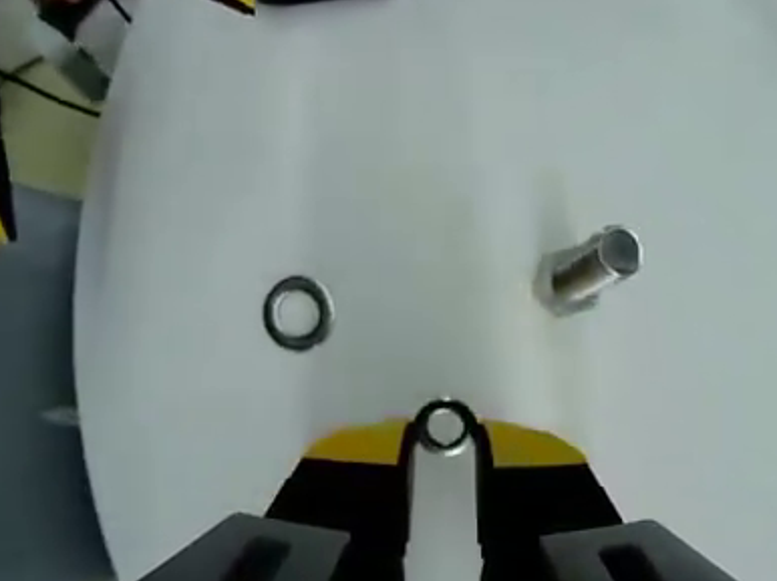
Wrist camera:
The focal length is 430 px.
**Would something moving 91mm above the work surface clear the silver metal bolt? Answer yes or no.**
yes

